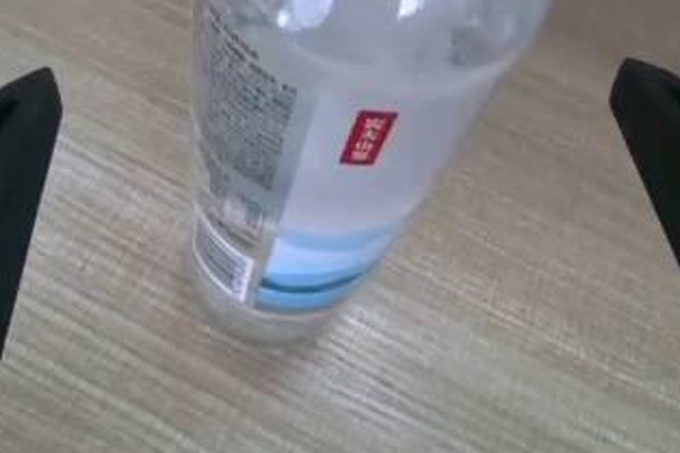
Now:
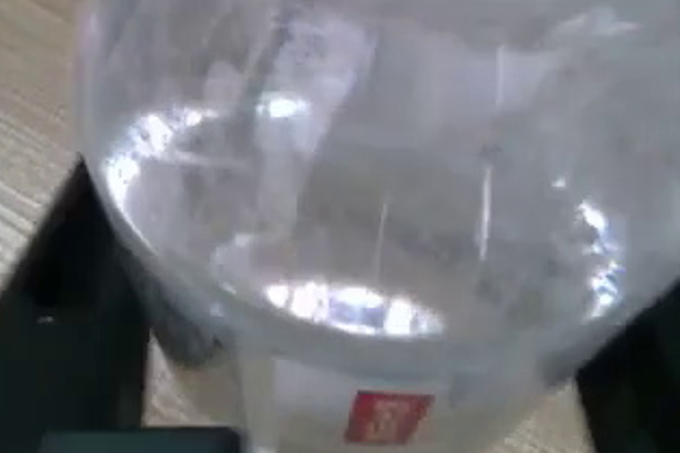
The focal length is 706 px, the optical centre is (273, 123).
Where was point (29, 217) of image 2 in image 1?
hidden
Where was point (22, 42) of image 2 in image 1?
out of view
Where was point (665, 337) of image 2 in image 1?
on the gripper
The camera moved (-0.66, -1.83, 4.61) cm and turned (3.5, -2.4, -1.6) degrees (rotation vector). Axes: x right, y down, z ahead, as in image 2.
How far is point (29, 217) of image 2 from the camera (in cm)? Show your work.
In image 1: hidden, so can't triangulate
Depth by eye ≈ 20.3 cm
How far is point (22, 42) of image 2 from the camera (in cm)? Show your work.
In image 1: out of view, so can't triangulate
Depth by eye ≈ 23.7 cm
